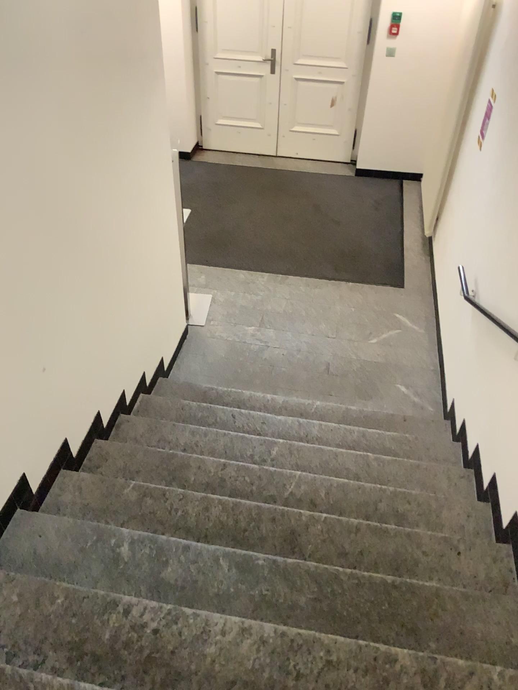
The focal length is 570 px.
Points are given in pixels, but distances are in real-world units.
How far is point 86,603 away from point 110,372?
1.40 metres

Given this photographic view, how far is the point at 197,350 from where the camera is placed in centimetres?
424

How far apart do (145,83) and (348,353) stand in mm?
2330

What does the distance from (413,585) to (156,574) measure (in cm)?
90

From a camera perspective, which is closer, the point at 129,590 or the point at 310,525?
the point at 129,590

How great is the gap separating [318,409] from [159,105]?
2010 mm

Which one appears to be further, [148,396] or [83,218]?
[148,396]

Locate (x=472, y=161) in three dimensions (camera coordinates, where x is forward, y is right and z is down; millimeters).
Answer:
(3768, 1411, -1160)

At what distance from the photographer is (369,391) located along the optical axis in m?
3.92

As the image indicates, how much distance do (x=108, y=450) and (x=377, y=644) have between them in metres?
1.59

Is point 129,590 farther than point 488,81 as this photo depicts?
No

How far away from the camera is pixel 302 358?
13.9 ft

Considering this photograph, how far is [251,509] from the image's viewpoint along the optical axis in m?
2.43

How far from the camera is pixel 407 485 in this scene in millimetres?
2762

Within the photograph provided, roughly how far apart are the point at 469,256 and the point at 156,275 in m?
1.92

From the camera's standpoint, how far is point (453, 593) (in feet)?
6.61

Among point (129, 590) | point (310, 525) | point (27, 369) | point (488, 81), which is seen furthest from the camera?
point (488, 81)

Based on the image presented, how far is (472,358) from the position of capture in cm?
322

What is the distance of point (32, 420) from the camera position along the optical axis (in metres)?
2.21

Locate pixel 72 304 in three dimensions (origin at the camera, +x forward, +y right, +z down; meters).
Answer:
(2.43, -0.79, -0.14)

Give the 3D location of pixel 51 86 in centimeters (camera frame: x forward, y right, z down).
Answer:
(203, -73, -89)

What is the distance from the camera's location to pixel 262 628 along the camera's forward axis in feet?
5.66

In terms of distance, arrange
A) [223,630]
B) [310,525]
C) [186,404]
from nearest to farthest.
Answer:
[223,630] < [310,525] < [186,404]
